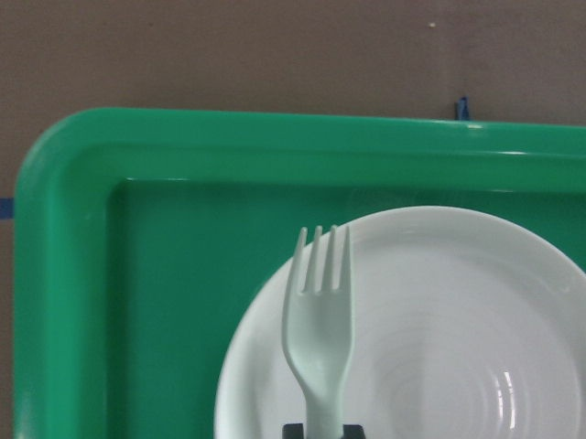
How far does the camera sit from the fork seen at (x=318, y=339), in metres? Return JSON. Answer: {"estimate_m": 0.147}
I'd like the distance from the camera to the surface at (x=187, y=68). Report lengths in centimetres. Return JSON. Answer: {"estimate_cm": 20.7}
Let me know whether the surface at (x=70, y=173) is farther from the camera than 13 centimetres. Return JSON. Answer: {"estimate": true}
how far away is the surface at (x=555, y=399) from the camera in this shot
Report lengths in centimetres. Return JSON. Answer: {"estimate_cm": 19.3}
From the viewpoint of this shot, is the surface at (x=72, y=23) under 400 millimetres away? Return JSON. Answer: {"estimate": true}
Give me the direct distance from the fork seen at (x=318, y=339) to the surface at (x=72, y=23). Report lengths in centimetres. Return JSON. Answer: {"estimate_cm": 19.0}
